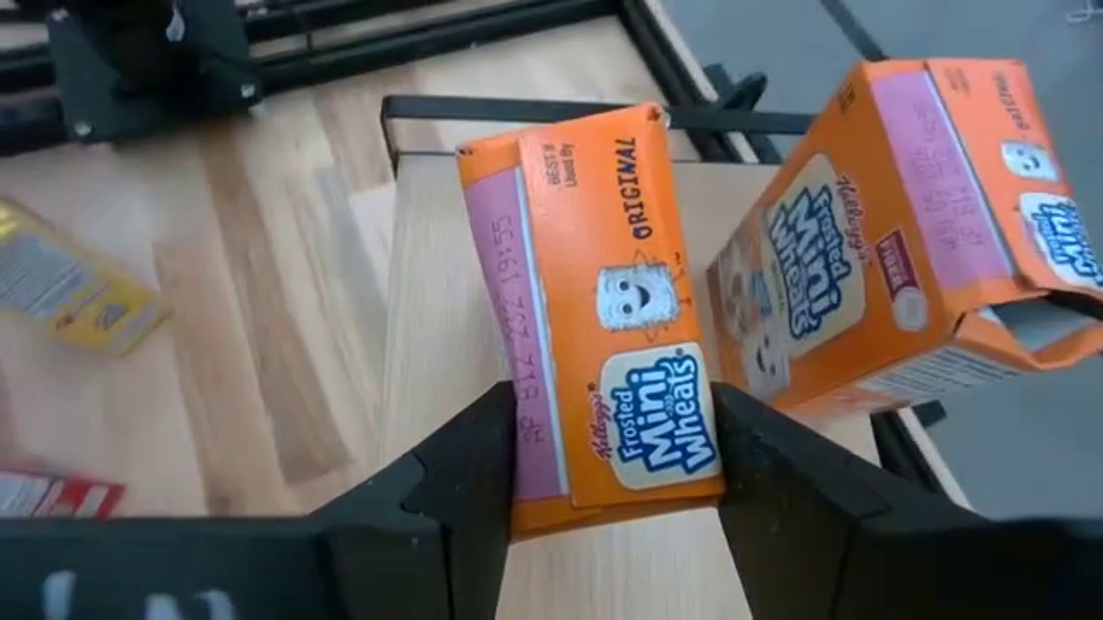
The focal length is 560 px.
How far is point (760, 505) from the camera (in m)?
0.08
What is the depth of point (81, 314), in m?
0.30
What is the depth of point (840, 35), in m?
1.78
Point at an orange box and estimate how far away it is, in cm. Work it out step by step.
Location: (595, 319)
Endpoints: (561, 123), (621, 520)
Size in pixels = sqrt((621 - 561)^2 + (520 - 123)^2) = 402 px
Actual size: about 6.5 cm
Depth = focal length * actual size / size in pixels = 560 * 6.5 / 402 = 9.1 cm
